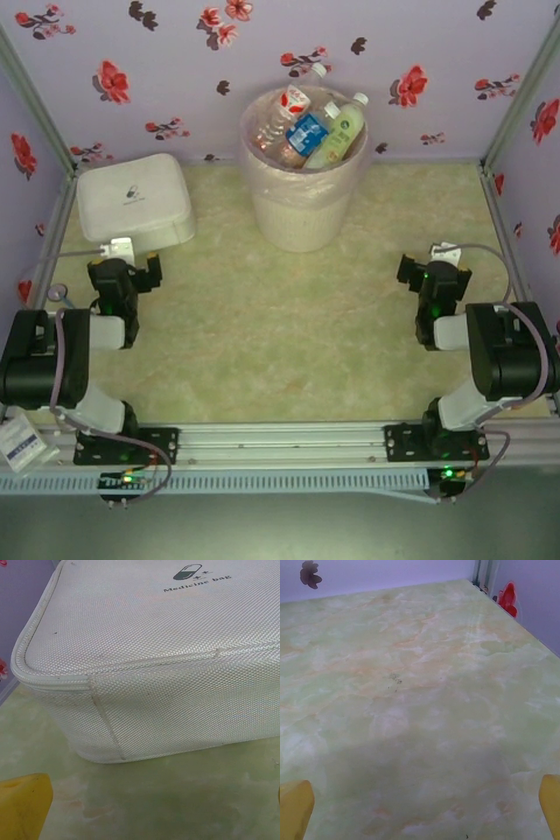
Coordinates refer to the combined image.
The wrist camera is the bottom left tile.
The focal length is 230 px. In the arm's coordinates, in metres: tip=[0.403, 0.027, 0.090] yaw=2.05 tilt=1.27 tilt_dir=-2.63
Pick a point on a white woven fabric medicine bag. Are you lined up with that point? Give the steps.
White woven fabric medicine bag: at (180, 665)
Where the gripper would land if it went straight down: (175, 824)
Gap right in the picture: about 0.008 m
Gap up in the picture: about 0.053 m
Picture right, in the arm's axes = (cos(yaw), sin(yaw)) = (cos(2.05), sin(2.05)) = (-0.461, 0.887)
Picture up, in the arm's axes = (-sin(yaw), cos(yaw)) = (-0.887, -0.461)
Move = gap right * picture right + gap up * picture up = 0.008 * (-0.461, 0.887) + 0.053 * (-0.887, -0.461) = (-0.051, -0.017) m
Target = tip + move = (0.403, 0.027) + (-0.051, -0.017) = (0.352, 0.010) m
Length of the move = sqrt((-0.051)^2 + (-0.017)^2) = 0.054 m
Lined up (within 0.02 m)? 0.054 >= 0.02, so no
